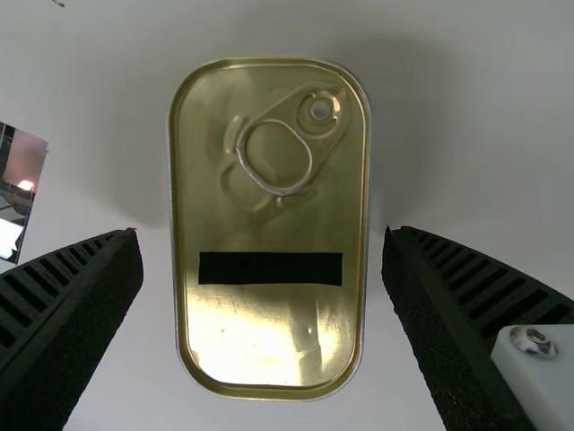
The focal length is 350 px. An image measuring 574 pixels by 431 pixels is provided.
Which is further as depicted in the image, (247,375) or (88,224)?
(88,224)

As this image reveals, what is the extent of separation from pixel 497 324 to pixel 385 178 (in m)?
0.089

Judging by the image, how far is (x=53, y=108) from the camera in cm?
15.0

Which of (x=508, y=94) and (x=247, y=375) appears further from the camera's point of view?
(x=508, y=94)

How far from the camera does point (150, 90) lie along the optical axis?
0.148 meters

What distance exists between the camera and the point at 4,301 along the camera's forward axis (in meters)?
0.076

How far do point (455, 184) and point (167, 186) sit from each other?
0.125m

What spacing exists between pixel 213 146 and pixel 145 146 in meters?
0.061

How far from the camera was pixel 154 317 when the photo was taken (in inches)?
6.49

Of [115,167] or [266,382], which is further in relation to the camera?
[115,167]

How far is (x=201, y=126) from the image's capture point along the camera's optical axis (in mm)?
106

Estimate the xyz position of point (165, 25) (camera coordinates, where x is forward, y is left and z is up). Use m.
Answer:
(0.144, 0.050, 0.078)

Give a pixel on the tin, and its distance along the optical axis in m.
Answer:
(269, 328), 0.114 m

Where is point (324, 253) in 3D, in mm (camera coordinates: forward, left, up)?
(110, -11, -12)

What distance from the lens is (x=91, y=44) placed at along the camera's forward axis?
0.146 metres

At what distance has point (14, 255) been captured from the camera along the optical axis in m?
0.162

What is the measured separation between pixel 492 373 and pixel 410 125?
0.110m

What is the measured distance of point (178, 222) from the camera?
0.361ft
